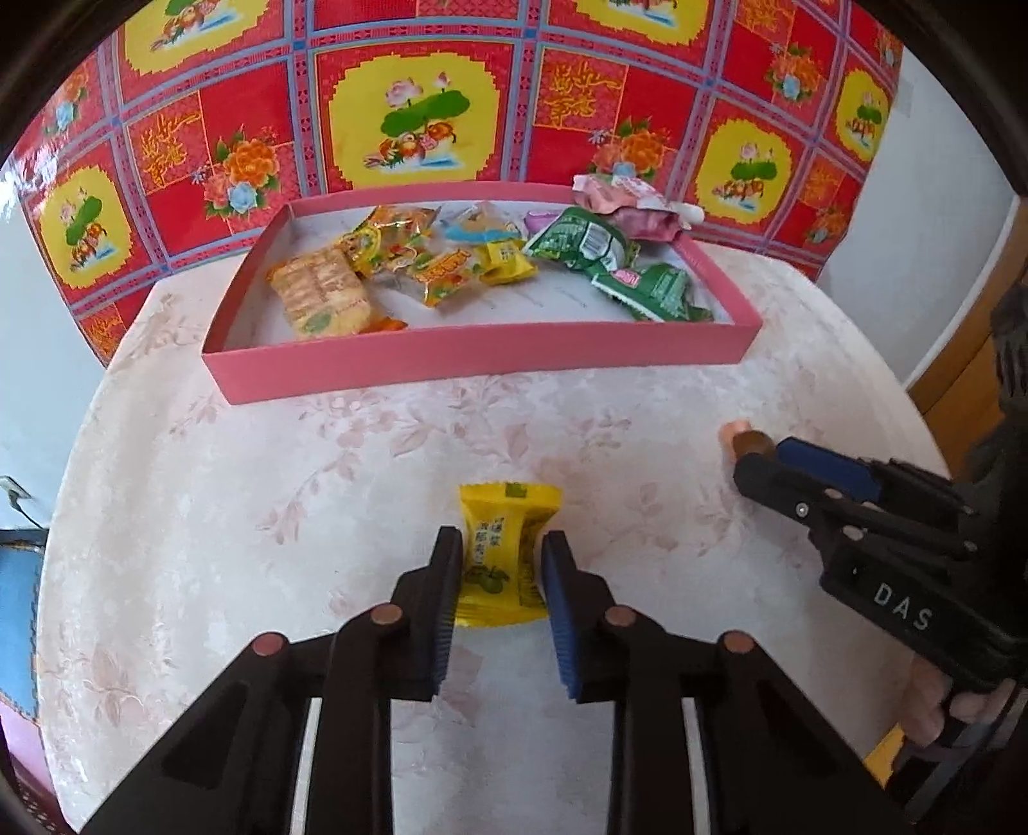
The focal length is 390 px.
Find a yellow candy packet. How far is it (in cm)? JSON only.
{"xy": [505, 542], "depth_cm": 11.0}
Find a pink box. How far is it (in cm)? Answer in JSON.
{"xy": [481, 363], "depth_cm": 16.5}
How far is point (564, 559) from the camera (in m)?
0.100
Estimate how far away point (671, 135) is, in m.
0.222
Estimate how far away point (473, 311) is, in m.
0.198
